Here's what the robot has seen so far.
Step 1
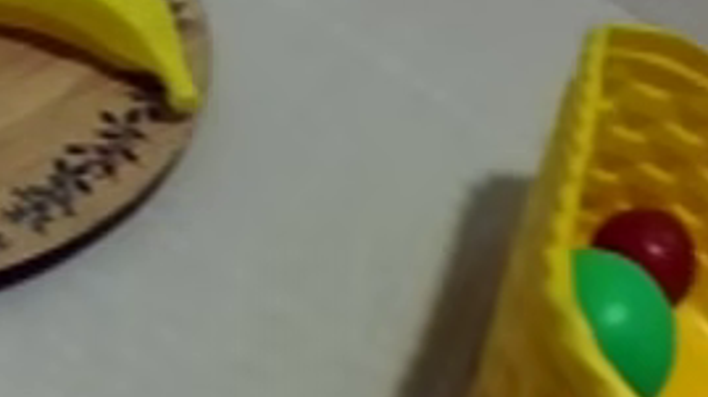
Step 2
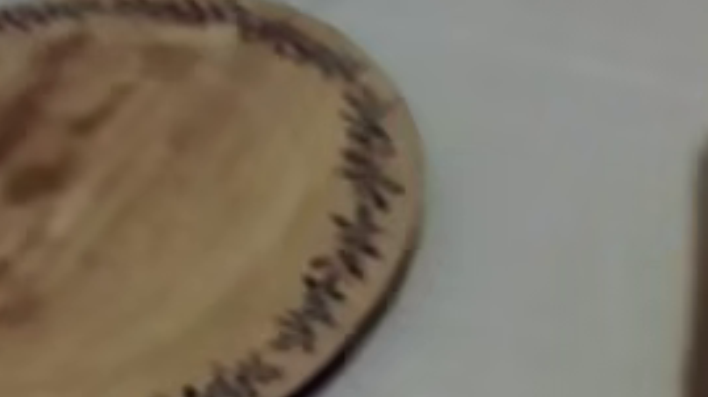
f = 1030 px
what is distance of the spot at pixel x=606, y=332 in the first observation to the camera 33.3 centimetres.
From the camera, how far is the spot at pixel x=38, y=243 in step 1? 30.4 centimetres.
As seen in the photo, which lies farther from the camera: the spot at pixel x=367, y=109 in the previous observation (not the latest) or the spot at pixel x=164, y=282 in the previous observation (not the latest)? The spot at pixel x=367, y=109 in the previous observation (not the latest).
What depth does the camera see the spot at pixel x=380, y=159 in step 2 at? 40.9 centimetres.
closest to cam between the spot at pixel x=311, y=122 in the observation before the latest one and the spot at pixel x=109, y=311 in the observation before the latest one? The spot at pixel x=109, y=311 in the observation before the latest one.
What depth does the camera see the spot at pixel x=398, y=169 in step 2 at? 40.1 centimetres.
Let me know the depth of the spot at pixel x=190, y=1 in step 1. 42.0 centimetres.
